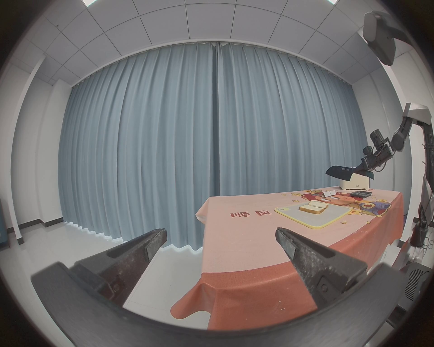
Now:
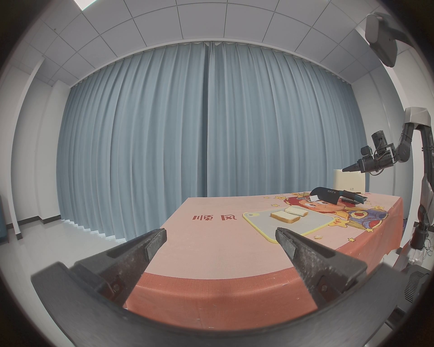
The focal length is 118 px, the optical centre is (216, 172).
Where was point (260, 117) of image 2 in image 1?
[269, 118]
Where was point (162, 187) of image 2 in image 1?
[173, 187]
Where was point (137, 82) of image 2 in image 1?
[144, 81]
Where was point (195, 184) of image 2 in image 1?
[207, 183]
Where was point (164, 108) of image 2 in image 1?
[173, 107]
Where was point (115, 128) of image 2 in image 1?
[121, 127]
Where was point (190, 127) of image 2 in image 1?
[201, 126]
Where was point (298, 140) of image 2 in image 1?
[304, 140]
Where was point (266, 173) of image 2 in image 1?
[275, 172]
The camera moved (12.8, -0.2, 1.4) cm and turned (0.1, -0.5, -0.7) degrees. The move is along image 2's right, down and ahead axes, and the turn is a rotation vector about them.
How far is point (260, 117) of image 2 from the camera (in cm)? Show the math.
Same point in image 1: (269, 118)
Lens distortion: too large to triangulate
Estimated depth ≈ 118.1 cm
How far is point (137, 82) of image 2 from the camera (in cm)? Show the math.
Same point in image 1: (144, 81)
Lens distortion: too large to triangulate
Estimated depth ≈ 113.4 cm
